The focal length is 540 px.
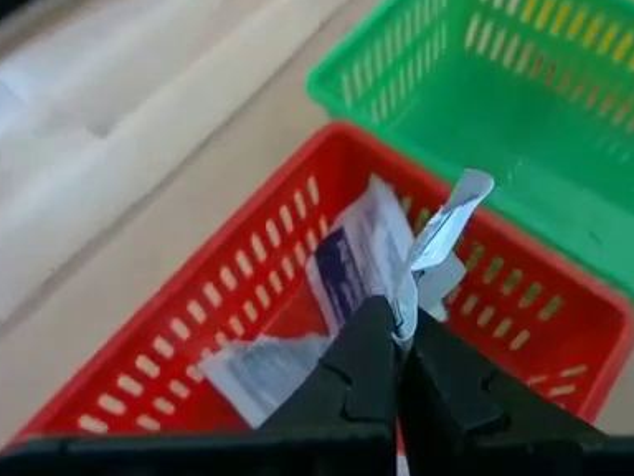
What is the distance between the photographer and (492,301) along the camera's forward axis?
180 millimetres

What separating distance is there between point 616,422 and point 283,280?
0.131 meters

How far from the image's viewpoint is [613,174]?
0.738ft

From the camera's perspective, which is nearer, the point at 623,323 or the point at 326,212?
the point at 623,323

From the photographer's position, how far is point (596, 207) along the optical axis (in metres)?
0.220

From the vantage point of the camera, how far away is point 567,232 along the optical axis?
0.216 metres

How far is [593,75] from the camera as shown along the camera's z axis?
220mm

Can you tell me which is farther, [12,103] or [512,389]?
[12,103]

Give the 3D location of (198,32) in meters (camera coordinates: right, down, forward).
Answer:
(-0.059, -0.104, 0.272)

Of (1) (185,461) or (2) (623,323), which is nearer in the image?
(1) (185,461)

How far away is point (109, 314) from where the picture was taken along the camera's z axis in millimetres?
210

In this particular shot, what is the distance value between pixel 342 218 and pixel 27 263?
129 mm

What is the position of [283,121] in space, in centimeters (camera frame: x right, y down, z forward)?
(-1.5, -5.4, 24.6)

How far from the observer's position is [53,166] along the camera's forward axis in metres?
0.240

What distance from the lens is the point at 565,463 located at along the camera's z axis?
39mm

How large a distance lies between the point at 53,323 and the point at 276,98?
0.135 meters

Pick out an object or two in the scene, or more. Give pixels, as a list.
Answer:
- white packet strip (449, 220)

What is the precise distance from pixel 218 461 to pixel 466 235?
14.5cm
